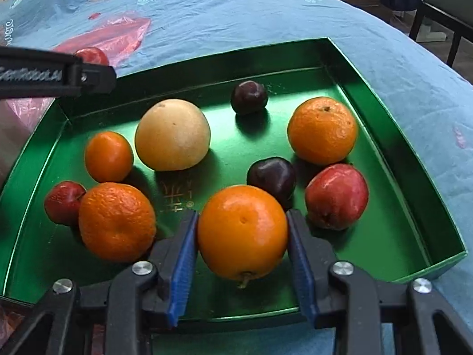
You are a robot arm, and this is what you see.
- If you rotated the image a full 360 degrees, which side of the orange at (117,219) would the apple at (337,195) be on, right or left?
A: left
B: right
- B
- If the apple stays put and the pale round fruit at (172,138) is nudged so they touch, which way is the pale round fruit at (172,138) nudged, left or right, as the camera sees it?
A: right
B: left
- A
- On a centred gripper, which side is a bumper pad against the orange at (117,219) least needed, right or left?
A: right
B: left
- A
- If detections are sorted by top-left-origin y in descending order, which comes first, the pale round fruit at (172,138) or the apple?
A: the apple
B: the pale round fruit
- A
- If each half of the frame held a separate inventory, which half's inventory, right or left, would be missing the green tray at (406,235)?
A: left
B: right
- A
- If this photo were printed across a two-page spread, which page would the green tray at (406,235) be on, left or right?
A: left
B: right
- B
